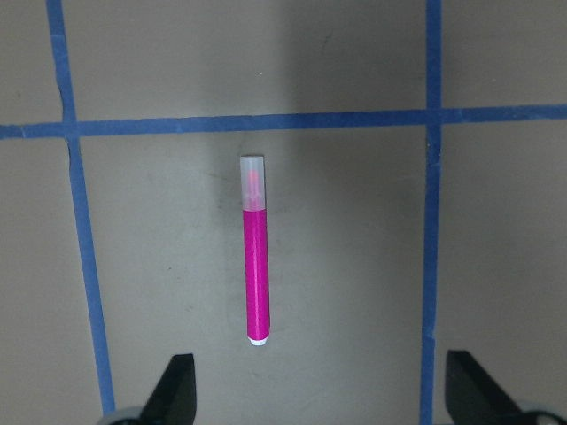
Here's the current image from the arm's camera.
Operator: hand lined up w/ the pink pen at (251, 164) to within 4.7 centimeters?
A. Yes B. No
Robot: B
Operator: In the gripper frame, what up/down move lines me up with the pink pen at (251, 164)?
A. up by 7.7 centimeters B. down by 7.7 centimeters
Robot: A
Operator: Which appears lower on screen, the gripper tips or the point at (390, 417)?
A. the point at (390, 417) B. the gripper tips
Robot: A
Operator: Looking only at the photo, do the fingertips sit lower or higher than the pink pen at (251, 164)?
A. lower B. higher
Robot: A
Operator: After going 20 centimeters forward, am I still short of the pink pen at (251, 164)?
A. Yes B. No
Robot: B
